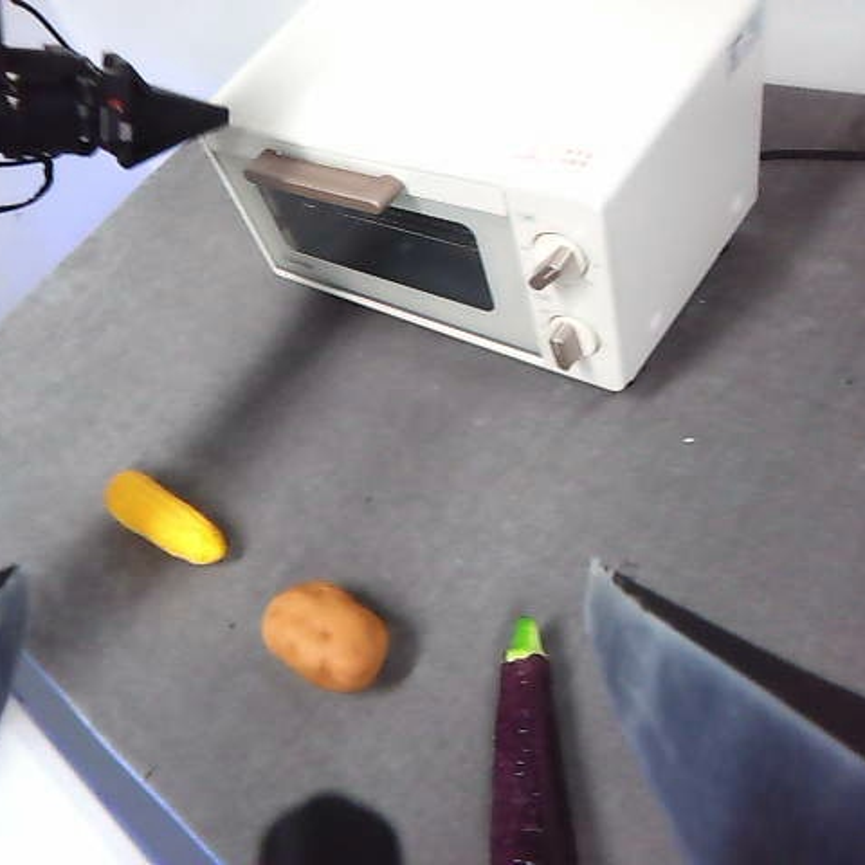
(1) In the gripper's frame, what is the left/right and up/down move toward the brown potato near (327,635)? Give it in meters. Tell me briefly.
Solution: Move the gripper 0.006 m right and 0.239 m down.
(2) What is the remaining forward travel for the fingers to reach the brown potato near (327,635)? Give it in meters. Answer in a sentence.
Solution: The axial distance from the jaws to the brown potato near (327,635) is 0.323 m.
